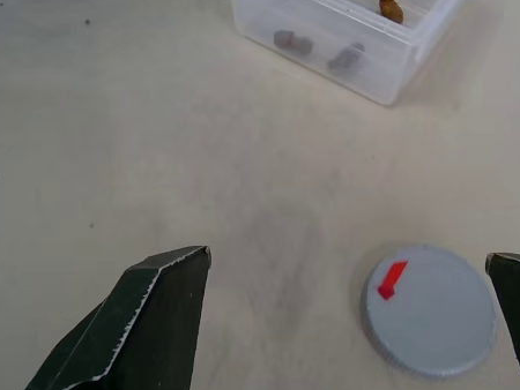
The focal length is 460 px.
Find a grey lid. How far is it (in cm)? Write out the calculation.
Location: (432, 323)
Endpoints: (429, 247), (429, 375)
Span in pixels = 375 - 247 = 128 px
True span ≈ 4.6 cm
Depth = focal length * true span / span in pixels = 460 * 4.6 / 128 = 16.5 cm
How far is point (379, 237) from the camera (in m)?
0.19
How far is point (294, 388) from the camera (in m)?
0.16
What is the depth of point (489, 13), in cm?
28.2
